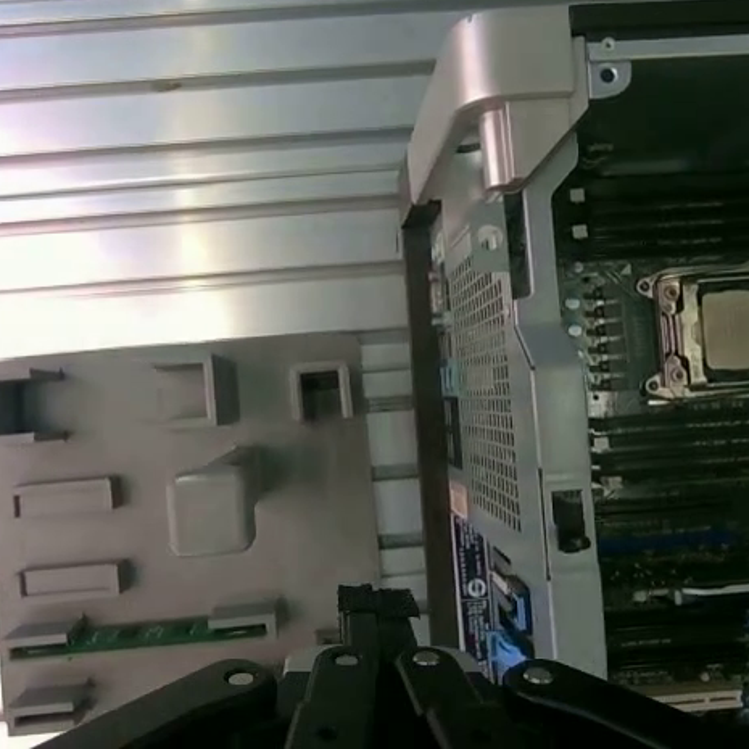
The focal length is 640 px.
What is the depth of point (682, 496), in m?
0.352
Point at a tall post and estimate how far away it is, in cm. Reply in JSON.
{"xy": [213, 509], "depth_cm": 22.3}
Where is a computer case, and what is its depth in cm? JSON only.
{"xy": [496, 89], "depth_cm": 20.7}
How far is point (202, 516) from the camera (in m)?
0.223
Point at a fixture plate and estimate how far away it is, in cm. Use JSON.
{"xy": [144, 443], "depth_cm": 35.8}
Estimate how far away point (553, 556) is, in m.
0.201
